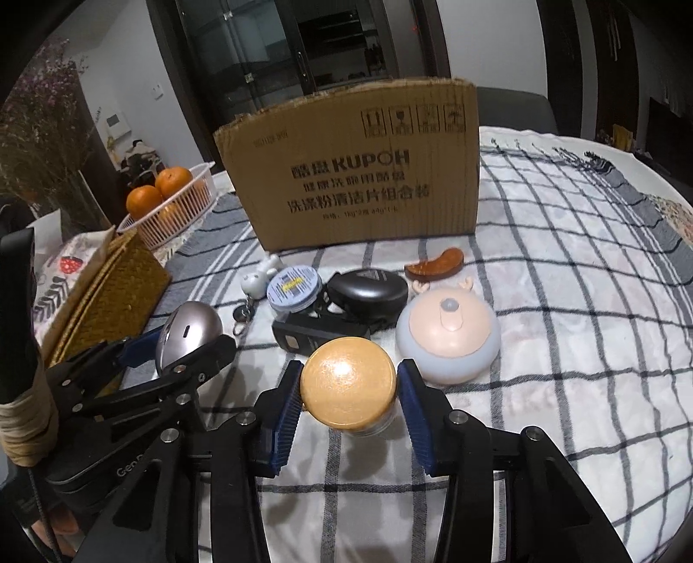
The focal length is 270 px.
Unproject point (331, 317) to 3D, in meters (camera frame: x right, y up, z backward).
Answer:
(-0.013, -0.013, -0.185)

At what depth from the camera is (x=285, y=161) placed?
8.04 inches

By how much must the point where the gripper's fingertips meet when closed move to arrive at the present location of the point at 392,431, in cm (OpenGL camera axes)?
(2.4, -4.5, -1.7)

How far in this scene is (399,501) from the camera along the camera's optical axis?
116 millimetres

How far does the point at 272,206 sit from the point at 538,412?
0.280 meters

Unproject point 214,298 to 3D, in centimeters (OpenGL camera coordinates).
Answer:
(-15.0, 0.0, -26.9)

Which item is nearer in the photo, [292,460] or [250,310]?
[292,460]

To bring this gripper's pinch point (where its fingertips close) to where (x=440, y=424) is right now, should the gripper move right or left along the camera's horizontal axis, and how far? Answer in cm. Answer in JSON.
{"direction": "right", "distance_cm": 2.6}

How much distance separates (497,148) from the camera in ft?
1.296

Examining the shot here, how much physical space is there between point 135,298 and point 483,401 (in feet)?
1.224

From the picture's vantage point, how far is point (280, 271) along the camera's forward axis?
266mm

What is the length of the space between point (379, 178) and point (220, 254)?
23.6 cm

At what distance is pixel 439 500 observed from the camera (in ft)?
0.365

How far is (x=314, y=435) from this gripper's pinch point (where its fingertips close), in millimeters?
62

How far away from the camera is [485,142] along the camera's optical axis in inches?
16.78

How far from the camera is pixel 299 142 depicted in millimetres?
190

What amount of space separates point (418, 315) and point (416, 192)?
0.115 meters

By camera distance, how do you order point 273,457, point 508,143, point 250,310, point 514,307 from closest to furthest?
point 273,457 < point 514,307 < point 250,310 < point 508,143

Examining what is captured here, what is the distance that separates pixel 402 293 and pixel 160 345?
164 mm

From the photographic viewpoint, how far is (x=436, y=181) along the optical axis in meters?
0.201

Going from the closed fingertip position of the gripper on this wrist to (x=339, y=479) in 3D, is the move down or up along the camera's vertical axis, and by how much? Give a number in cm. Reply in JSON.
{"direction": "down", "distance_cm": 7.1}

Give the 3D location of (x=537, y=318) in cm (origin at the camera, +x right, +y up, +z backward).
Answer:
(14.5, -1.6, -16.9)

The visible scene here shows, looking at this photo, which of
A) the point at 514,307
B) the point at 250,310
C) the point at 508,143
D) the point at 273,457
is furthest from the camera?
the point at 508,143

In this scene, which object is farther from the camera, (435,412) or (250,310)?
(250,310)

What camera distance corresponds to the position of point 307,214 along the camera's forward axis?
24.7cm

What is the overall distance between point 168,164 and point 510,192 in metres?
2.013

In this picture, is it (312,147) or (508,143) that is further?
(508,143)
